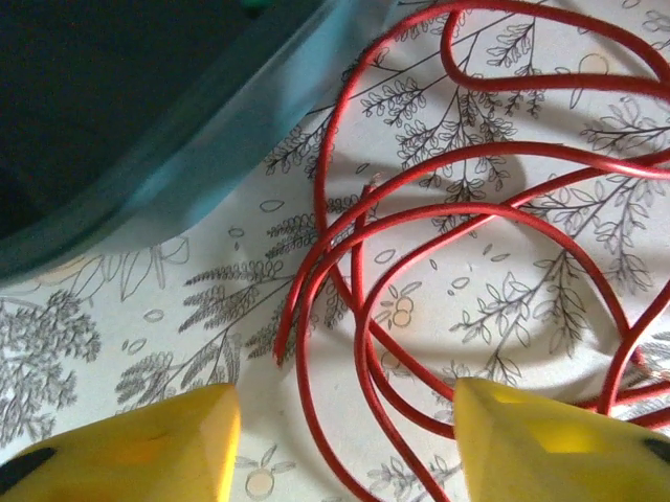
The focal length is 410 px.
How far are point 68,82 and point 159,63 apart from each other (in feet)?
0.092

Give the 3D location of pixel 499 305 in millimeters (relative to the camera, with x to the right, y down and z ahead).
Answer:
(48, 16, 120)

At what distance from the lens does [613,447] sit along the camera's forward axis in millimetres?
62

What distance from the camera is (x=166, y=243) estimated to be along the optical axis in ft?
0.397

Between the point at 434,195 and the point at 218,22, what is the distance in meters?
0.084

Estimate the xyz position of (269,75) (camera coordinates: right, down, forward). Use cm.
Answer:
(-1.0, -2.6, 6.0)

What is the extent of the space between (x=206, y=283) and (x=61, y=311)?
4.4 cm

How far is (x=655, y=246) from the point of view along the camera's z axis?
121mm

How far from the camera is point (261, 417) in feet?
0.388

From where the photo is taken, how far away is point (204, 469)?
0.069m

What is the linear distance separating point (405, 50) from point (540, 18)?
43mm

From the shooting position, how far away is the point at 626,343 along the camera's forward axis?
4.59 inches

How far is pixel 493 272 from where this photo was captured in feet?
0.395

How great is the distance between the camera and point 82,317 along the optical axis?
12.0cm

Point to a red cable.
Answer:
(361, 343)
